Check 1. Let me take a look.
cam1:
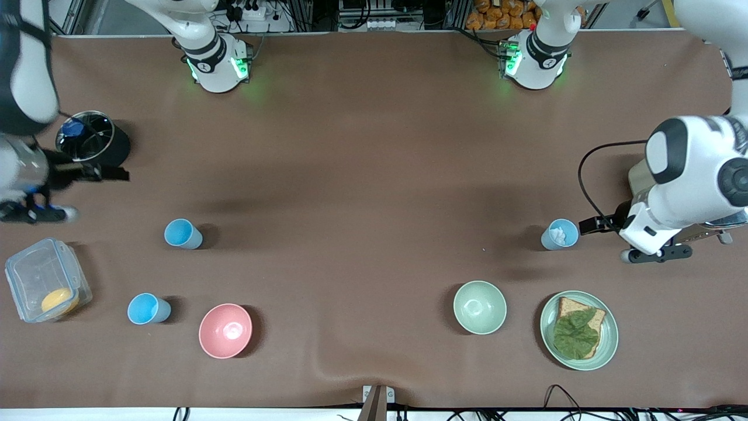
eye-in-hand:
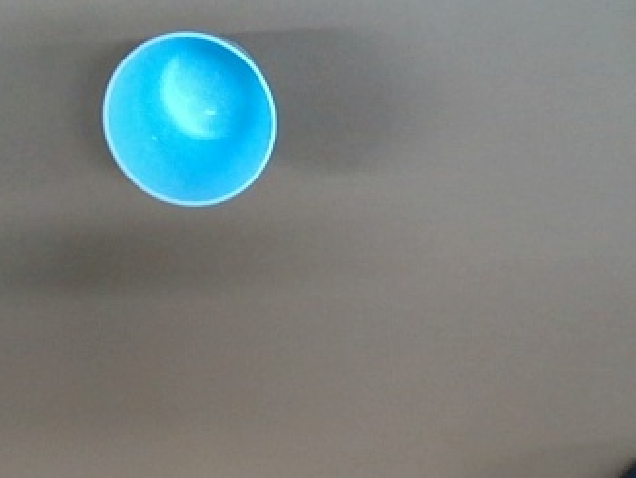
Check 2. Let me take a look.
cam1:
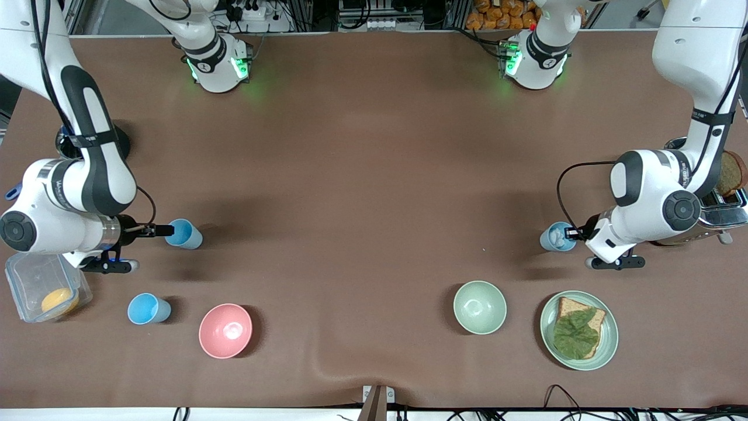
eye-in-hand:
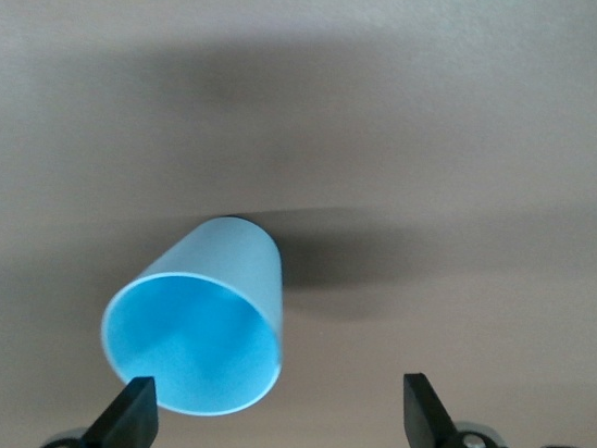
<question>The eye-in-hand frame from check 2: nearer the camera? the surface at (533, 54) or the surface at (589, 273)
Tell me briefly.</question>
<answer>Looks like the surface at (533, 54).</answer>
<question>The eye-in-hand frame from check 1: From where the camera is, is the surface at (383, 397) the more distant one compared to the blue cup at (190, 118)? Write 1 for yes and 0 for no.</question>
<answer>1</answer>
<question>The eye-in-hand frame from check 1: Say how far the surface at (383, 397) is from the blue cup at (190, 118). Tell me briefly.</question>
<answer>About 0.213 m apart.</answer>
